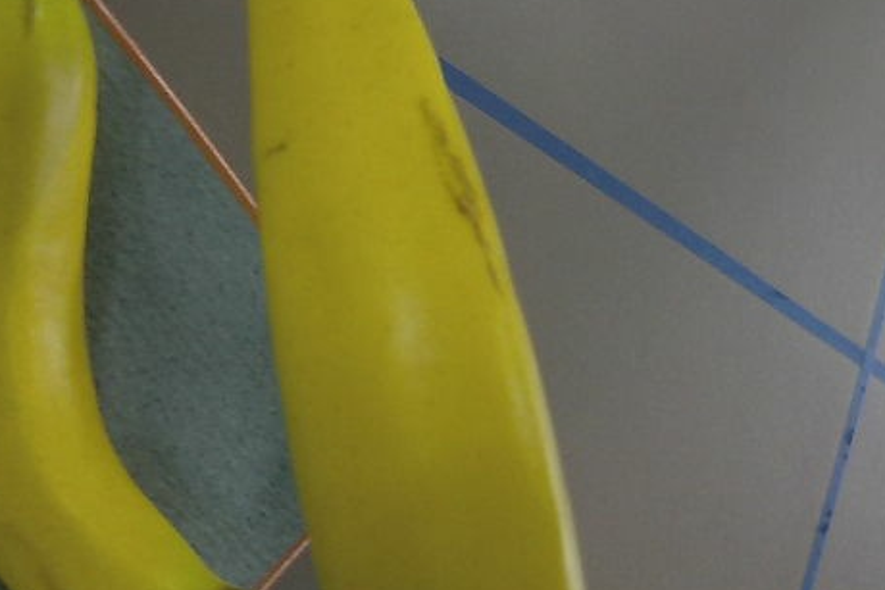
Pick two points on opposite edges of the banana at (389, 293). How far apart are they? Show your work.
Physical size ≈ 3.7 cm
Opposite edges: (272, 320), (506, 268)
Apparent size = √((506 − 272)² + (320 − 268)²) = 240 px
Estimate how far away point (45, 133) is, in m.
0.228
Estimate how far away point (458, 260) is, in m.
0.134
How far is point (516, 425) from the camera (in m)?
0.125
